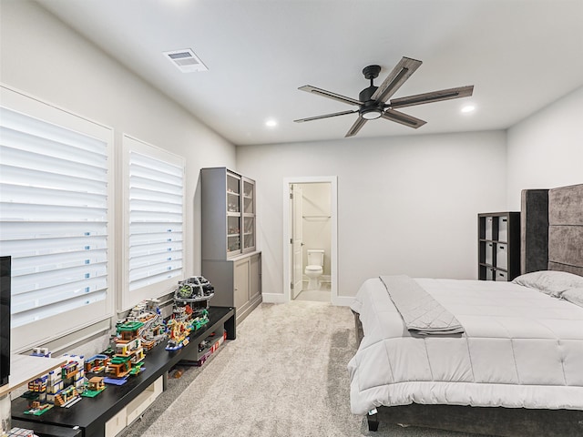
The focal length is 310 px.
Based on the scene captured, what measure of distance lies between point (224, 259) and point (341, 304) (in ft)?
6.90

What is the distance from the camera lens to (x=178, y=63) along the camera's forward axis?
101 inches

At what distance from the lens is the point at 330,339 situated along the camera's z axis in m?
3.54

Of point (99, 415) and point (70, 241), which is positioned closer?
point (99, 415)

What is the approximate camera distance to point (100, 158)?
7.67 ft

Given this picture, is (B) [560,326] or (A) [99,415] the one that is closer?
(A) [99,415]

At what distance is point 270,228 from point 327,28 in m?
3.48

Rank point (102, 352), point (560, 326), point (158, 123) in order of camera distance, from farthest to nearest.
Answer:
point (158, 123) > point (102, 352) > point (560, 326)

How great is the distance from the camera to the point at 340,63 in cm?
258

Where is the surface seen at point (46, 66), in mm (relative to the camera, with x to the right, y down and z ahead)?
(-1543, -957, 1950)

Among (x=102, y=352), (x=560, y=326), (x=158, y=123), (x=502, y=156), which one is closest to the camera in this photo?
(x=560, y=326)

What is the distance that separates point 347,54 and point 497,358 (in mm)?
2338

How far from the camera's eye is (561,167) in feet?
11.0

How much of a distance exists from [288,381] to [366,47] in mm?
2746

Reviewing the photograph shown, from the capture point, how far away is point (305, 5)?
1.89 metres

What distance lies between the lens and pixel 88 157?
2232 millimetres

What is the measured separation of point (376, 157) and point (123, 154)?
362 cm

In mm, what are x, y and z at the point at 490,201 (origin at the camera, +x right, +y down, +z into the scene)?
(2939, -249, 4566)

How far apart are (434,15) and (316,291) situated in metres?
4.92

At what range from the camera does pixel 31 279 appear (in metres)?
1.80

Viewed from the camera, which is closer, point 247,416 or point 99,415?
point 99,415

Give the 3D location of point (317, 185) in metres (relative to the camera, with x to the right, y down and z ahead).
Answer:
(0.58, -0.75, 6.95)

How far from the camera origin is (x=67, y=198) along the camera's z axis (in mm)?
2045
